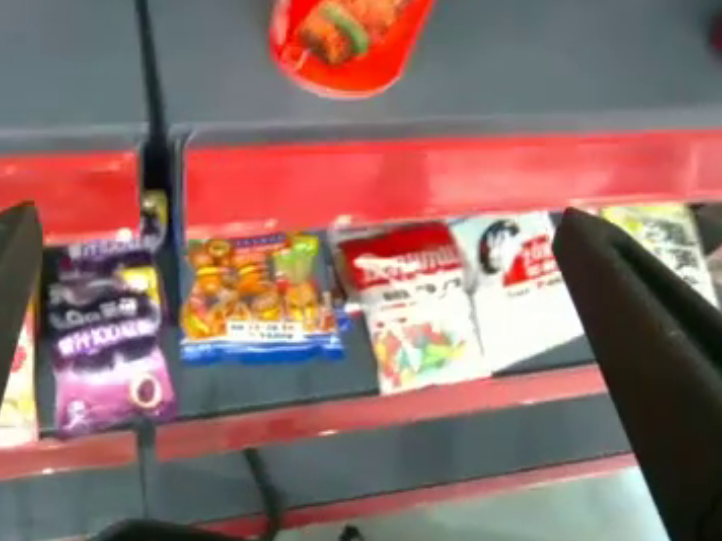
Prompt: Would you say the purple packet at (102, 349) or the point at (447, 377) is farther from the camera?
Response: the point at (447, 377)

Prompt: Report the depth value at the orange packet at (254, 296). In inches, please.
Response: 25.8 inches

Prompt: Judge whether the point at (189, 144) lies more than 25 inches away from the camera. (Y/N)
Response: N

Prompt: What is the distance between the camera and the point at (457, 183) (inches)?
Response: 12.0 inches

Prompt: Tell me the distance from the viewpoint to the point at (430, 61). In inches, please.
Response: 12.0 inches

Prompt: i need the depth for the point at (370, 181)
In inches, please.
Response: 11.3 inches

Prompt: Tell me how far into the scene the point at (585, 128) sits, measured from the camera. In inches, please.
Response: 12.4 inches

